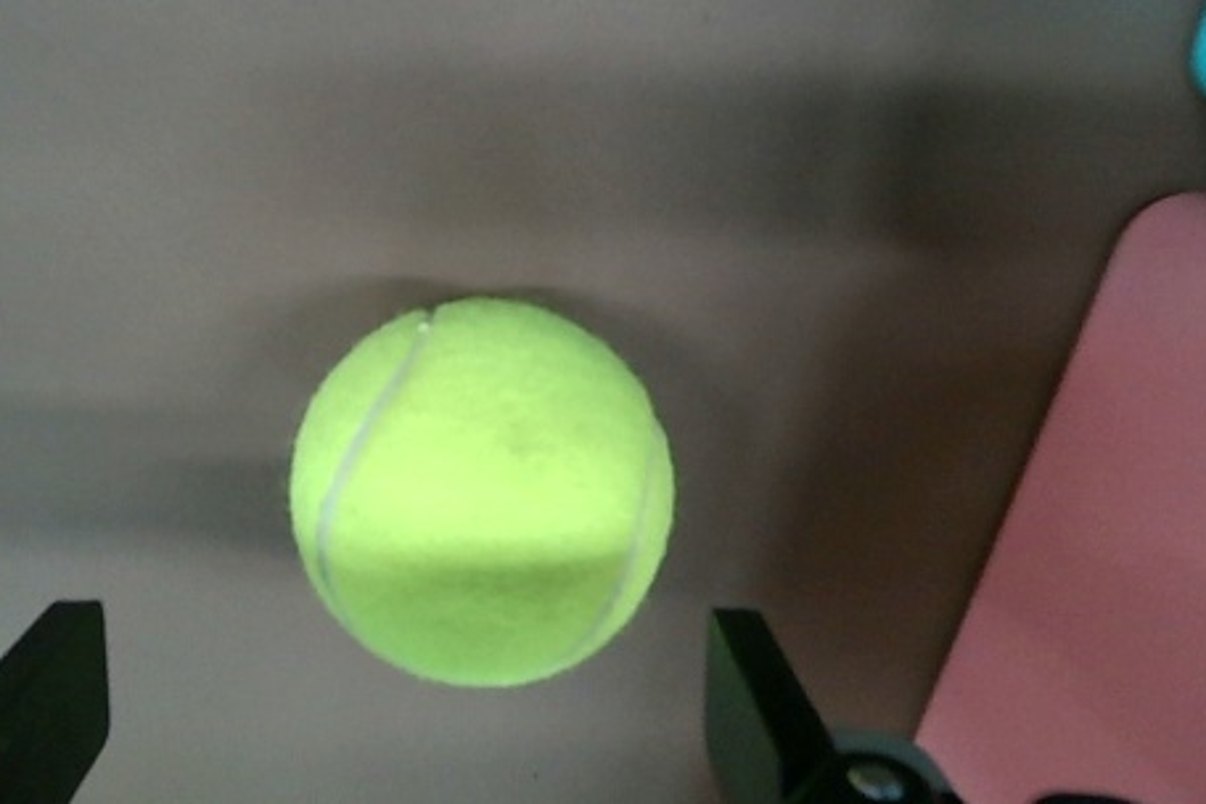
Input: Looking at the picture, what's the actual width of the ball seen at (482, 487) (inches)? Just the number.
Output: 2.5
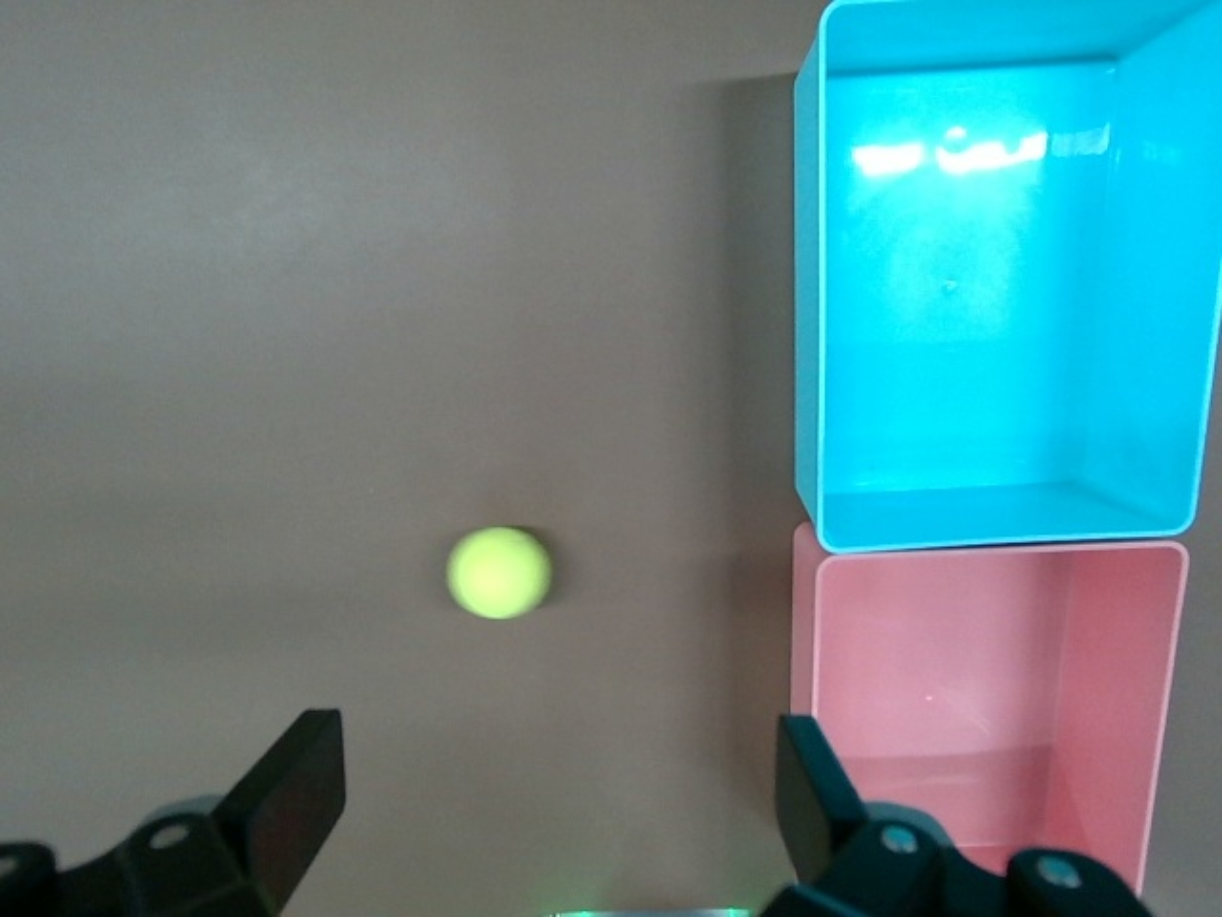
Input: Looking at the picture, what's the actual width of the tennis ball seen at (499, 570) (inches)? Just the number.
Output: 3.2
